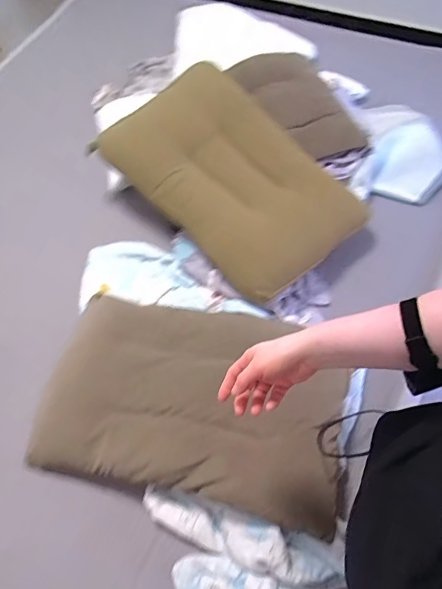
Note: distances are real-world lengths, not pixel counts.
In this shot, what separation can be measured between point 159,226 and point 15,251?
0.50 metres

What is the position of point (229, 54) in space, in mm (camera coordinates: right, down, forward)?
(35, -999, 1783)

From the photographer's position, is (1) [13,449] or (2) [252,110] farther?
(2) [252,110]

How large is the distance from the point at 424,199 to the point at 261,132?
1.681 feet

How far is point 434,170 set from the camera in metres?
1.25

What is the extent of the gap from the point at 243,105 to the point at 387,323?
0.87m

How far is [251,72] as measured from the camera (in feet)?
4.05

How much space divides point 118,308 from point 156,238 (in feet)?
1.58

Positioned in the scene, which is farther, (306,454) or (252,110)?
(252,110)

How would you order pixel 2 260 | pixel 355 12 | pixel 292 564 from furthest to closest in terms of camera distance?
pixel 355 12 > pixel 2 260 > pixel 292 564

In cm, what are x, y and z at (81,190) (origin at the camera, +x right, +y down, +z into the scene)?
(-44.6, -33.5, 137.5)

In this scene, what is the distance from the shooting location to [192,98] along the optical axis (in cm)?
110.3

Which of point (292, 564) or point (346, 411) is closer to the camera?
point (292, 564)

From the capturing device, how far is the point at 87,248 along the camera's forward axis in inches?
57.44

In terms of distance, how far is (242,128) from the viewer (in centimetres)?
112.7

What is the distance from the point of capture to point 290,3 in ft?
7.99

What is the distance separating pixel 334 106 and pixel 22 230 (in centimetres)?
102.8

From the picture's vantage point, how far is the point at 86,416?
2.883ft

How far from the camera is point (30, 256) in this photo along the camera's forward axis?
4.673ft

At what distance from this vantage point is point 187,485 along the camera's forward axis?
828 mm

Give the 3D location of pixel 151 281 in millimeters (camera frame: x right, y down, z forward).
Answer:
(-188, -36, 1169)

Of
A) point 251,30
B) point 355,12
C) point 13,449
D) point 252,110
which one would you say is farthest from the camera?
point 355,12

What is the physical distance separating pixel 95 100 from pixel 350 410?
51.35 inches
